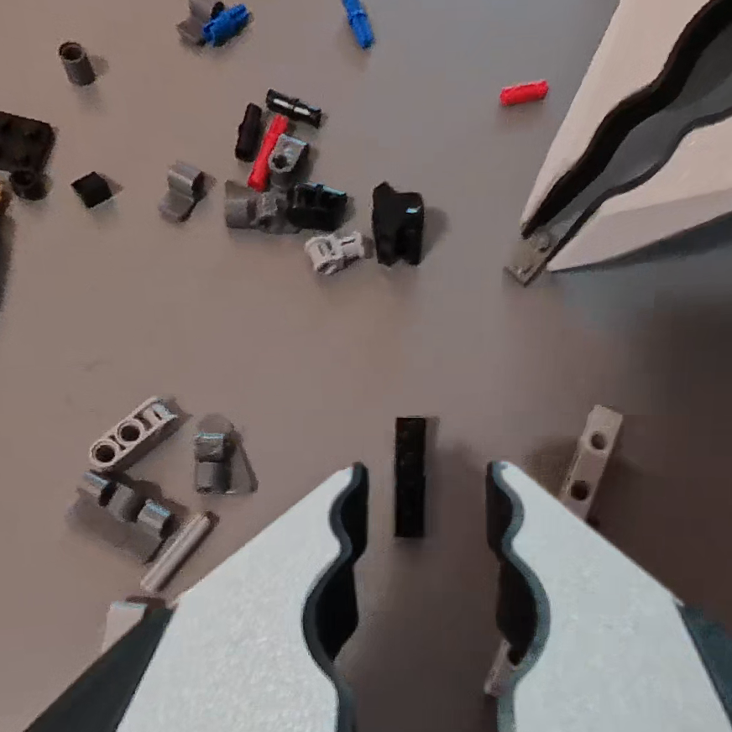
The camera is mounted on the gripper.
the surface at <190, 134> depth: 230 millimetres
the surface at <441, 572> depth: 173 millimetres
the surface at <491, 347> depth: 203 millimetres
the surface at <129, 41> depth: 243 millimetres
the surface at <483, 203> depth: 224 millimetres
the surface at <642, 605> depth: 85 millimetres
